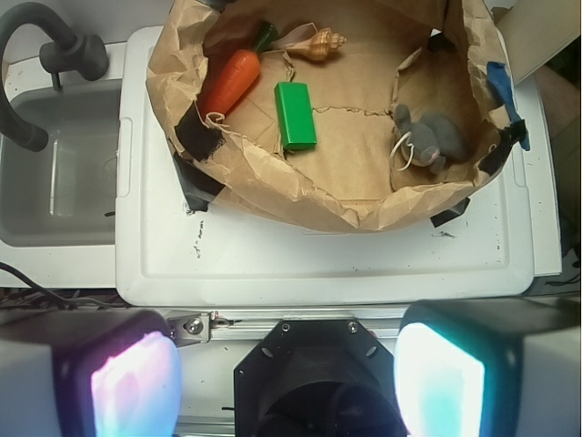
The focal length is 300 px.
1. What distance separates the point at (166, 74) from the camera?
Approx. 20.4 centimetres
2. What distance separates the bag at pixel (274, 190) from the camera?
Approx. 17.3 centimetres
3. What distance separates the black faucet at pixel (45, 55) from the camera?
Approx. 29.4 centimetres
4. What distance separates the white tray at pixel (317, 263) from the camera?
Approx. 29.1 centimetres
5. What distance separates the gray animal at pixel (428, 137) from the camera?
Approx. 23.5 centimetres
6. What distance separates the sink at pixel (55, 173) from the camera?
Approx. 32.9 centimetres
